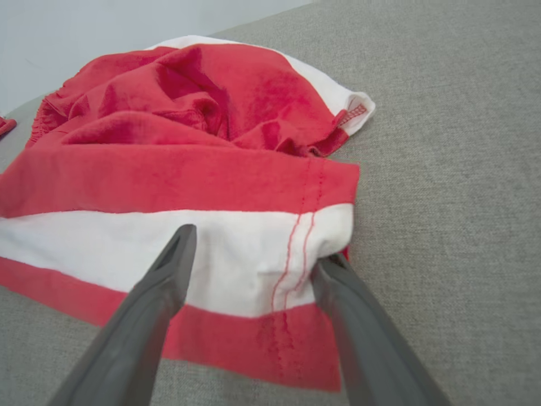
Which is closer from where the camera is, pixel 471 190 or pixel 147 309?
pixel 147 309

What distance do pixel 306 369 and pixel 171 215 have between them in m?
0.091

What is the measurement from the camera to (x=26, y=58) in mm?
633

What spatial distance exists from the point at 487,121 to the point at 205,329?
171mm

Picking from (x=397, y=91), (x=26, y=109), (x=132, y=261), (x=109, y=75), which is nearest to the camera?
(x=132, y=261)

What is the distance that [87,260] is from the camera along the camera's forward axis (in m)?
0.150

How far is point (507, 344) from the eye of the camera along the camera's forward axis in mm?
93

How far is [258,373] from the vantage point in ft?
0.363

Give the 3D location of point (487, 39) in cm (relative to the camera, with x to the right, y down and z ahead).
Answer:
(13.6, -10.3, 17.8)

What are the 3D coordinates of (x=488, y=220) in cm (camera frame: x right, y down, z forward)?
(9.2, 0.7, 11.6)

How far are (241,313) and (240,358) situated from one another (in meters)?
0.022

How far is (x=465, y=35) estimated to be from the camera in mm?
187

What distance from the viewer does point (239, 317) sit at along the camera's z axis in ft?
0.369

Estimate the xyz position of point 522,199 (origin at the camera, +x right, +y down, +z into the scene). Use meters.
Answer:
(0.107, -0.002, 0.117)

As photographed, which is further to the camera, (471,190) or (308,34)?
(308,34)

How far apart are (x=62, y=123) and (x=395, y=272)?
29.5cm

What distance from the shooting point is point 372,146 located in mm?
154

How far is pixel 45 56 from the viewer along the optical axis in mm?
625

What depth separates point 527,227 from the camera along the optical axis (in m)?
0.111

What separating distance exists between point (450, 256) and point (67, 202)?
0.203 m

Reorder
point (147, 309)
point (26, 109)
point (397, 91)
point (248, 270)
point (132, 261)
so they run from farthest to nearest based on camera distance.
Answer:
point (26, 109), point (397, 91), point (132, 261), point (248, 270), point (147, 309)

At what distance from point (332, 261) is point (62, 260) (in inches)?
6.38
